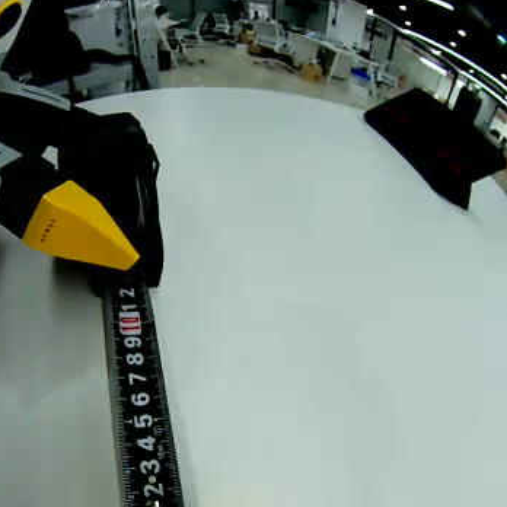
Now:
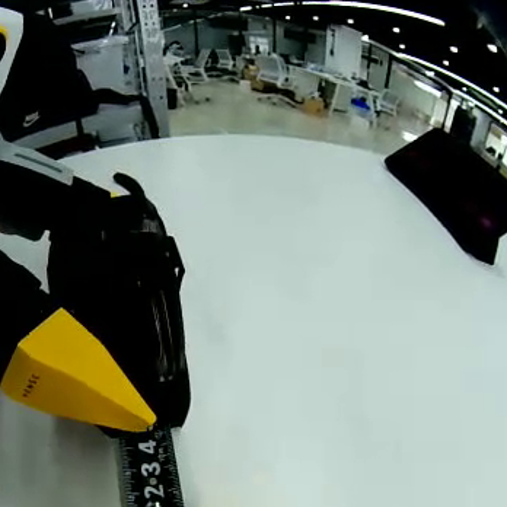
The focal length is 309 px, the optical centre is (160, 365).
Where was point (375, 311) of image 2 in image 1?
[339, 222]
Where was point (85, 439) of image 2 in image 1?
[77, 310]
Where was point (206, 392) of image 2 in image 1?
[183, 270]
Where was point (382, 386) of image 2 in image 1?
[345, 278]
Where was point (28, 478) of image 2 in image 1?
[24, 348]
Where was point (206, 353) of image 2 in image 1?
[183, 242]
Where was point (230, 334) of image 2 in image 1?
[205, 229]
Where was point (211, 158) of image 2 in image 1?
[197, 105]
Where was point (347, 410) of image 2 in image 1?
[311, 291]
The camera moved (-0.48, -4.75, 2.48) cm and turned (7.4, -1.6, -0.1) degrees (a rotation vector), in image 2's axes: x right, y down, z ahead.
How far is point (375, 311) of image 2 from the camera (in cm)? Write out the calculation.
In image 1: (339, 222)
Lens distortion: too large to triangulate
Depth by eye ≈ 17.4 cm
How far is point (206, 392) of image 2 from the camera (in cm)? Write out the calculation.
In image 1: (183, 270)
Lens distortion: small
With the camera's turn undone = (183, 270) rotated by (-7.4, 1.6, 0.1) degrees = (191, 312)
Parallax in y = 312 − 392 = -80 px
Pixels from centre = 312 − 365 = -53 px
Depth = (focal length × move down − pixels from centre × move ahead) ÷ parallax = (309 × (-4.75) − (-53) × 2.48) ÷ (-80) = (-1467.75 − (-131.44)) ÷ (-80) = -1336.31 ÷ (-80) = 16.7 cm
